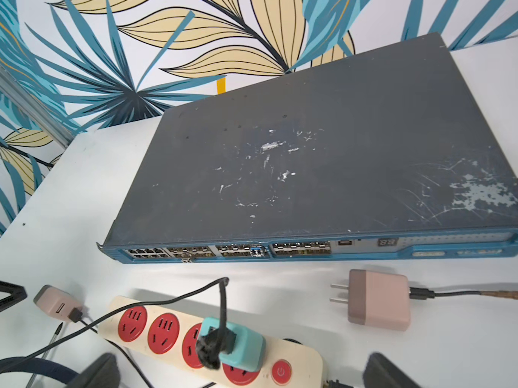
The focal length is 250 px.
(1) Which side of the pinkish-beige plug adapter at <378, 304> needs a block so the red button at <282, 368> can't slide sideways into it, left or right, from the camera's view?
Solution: Left
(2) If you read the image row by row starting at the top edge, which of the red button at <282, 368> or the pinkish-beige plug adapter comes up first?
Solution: The pinkish-beige plug adapter
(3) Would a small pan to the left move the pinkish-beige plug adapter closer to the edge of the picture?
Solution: Yes
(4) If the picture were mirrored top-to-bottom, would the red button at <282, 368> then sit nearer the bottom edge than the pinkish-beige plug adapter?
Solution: No
